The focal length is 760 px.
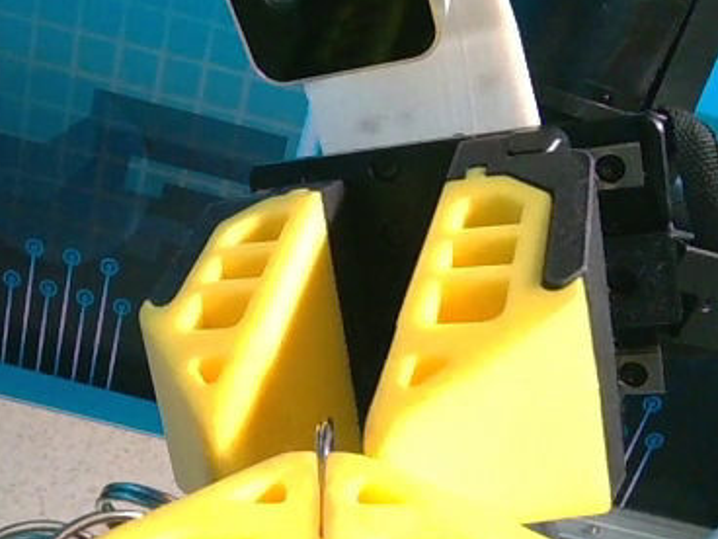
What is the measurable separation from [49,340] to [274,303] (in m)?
0.687

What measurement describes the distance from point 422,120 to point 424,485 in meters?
0.105

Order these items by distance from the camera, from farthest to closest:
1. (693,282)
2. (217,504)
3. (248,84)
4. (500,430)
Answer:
1. (248,84)
2. (693,282)
3. (500,430)
4. (217,504)

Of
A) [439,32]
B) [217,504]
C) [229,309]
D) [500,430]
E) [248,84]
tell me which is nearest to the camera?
[217,504]

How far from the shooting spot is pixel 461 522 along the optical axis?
7.6 cm

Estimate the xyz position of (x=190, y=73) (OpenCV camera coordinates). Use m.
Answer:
(-0.144, -0.167, 0.629)

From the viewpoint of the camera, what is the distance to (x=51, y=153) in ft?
2.170

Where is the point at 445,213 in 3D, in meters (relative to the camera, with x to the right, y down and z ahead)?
(0.015, -0.010, 0.130)

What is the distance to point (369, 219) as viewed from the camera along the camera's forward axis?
0.558ft

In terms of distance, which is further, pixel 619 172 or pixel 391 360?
pixel 619 172

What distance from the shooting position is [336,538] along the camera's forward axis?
0.072m

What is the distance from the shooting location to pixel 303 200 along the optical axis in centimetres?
14.9

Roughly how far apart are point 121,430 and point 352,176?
1.980ft

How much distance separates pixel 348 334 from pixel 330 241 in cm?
2.1

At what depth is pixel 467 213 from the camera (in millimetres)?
133

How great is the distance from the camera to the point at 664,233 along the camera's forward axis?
6.97 inches

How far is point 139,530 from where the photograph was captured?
72 millimetres

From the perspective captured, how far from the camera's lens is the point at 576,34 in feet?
0.706

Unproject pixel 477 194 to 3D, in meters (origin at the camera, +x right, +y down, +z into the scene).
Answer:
(0.021, -0.013, 0.135)

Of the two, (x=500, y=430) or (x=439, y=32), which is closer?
(x=500, y=430)

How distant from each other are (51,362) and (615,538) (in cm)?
58.1

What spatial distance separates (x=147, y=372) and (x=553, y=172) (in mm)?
679

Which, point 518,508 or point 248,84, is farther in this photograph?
point 248,84
